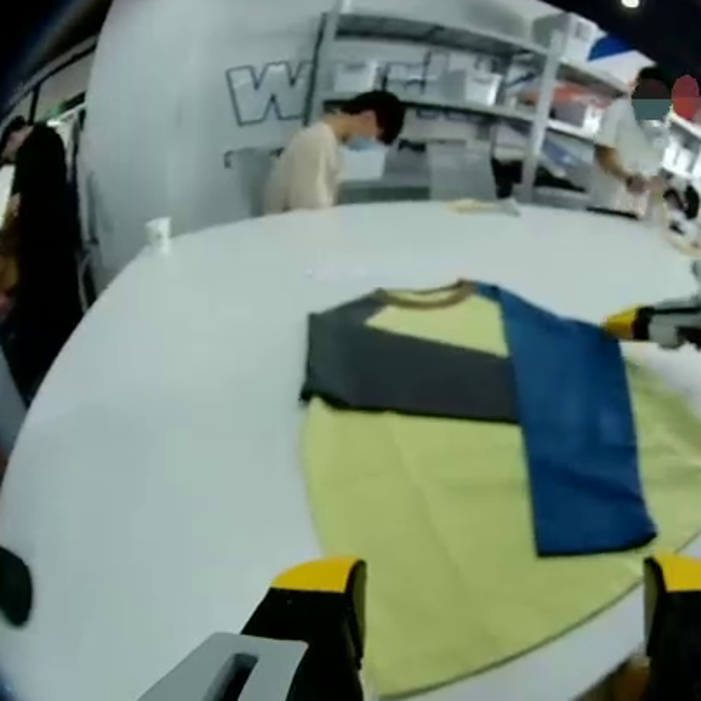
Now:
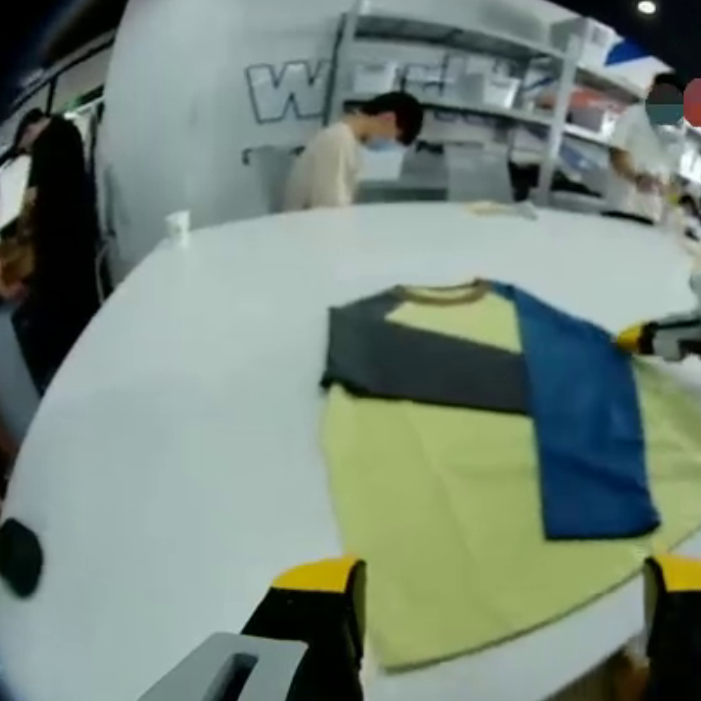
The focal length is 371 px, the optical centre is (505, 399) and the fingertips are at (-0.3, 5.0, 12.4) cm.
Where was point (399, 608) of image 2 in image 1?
[388, 629]
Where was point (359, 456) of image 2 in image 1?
[339, 470]
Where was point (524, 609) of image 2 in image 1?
[516, 631]
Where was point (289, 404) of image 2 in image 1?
[270, 415]
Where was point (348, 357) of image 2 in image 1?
[328, 366]
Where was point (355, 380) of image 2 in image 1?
[335, 391]
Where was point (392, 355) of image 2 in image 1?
[373, 363]
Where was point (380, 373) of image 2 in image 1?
[360, 382]
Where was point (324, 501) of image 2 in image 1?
[306, 518]
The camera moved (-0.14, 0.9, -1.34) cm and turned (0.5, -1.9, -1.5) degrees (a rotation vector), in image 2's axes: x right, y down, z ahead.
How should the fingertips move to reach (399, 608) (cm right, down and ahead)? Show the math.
Match in image 1: (388, 629)
Lens distortion: too large to triangulate
Depth by eye ≈ 17.6 cm
Right of the camera ≈ -5.8 cm
Down from the camera ≈ 11.6 cm
From the fingertips = (right, down, depth) − fingertips = (-5.8, 11.6, 17.6) − (-0.3, 5.0, 12.4) = (-5.5, 6.6, 5.2) cm
Between the fingers? no
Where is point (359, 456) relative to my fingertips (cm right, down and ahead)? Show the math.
Match in image 1: (339, 470)
Lens distortion: too large to triangulate
Depth by eye ≈ 25.4 cm
Right of the camera ≈ -10.7 cm
Down from the camera ≈ 4.2 cm
From the fingertips = (right, down, depth) − fingertips = (-10.7, 4.2, 25.4) − (-0.3, 5.0, 12.4) = (-10.4, -0.8, 13.0) cm
Between the fingers? no
